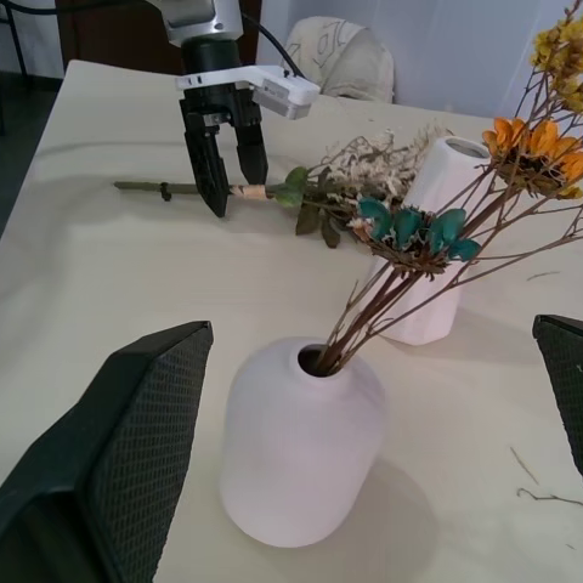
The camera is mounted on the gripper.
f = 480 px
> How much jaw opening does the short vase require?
7.1 centimeters.
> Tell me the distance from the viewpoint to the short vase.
19.7 centimeters.
